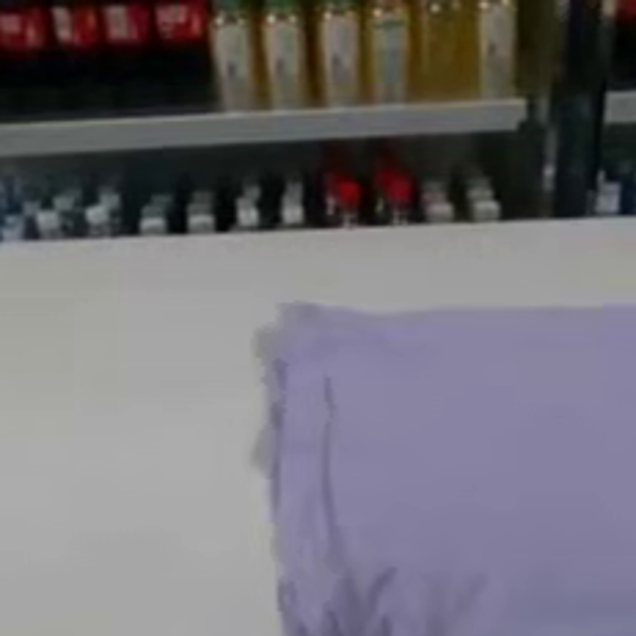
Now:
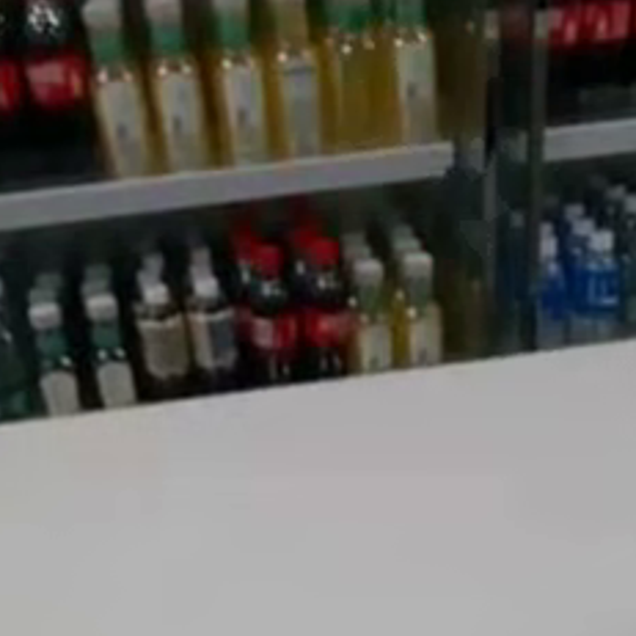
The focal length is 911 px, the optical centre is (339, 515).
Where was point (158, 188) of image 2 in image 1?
[260, 122]
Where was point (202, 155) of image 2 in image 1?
[300, 96]
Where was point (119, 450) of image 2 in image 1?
[157, 255]
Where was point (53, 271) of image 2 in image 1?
[166, 192]
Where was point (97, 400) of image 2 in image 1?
hidden
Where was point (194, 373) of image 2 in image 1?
hidden
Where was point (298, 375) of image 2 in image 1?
hidden
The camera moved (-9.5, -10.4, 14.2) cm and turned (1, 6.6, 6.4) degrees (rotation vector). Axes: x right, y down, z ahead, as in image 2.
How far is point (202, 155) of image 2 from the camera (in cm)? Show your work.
Same point in image 1: (300, 96)
Lens distortion: small
With the camera's turn undone = (300, 96) rotated by (-1, -6.6, -6.4) degrees = (149, 122)
Parallax in x = 149 − 202 = -53 px
Pixels from centre = 149 − 339 = -190 px
Depth = (focal length × move right − pixels from centre × move ahead) ÷ parallax = (911 × (-9.5) − (-190) × 14.2) ÷ (-53) = (-8654.5 − (-2698)) ÷ (-53) = -5956.5 ÷ (-53) = 112.4 cm
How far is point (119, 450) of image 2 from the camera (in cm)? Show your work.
Same point in image 1: (157, 255)
Lens distortion: small
With the camera's turn undone = (157, 255) rotated by (-1, -6.6, -6.4) degrees = (18, 292)
Parallax in y = 292 − 450 = -158 px
Pixels from centre = 292 − 515 = -223 px
Depth = (focal length × move down − pixels from centre × move ahead) ÷ parallax = (911 × (-10.4) − (-223) × 14.2) ÷ (-158) = (-9474.4 − (-3166.6)) ÷ (-158) = -6307.8 ÷ (-158) = 39.9 cm
